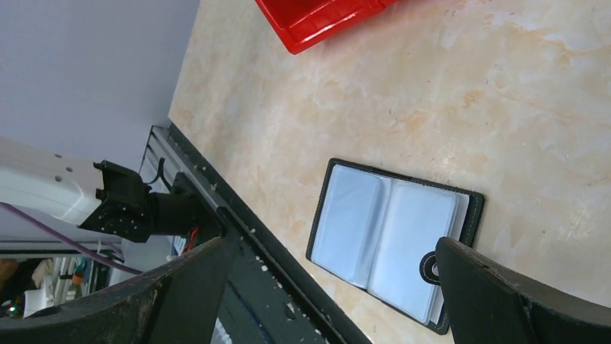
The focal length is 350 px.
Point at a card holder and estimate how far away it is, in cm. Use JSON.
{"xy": [387, 213], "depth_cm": 28.3}
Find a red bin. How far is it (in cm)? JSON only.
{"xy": [307, 20], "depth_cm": 32.8}
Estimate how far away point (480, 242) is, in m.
0.24
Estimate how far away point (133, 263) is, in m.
0.73
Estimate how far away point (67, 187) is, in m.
0.39
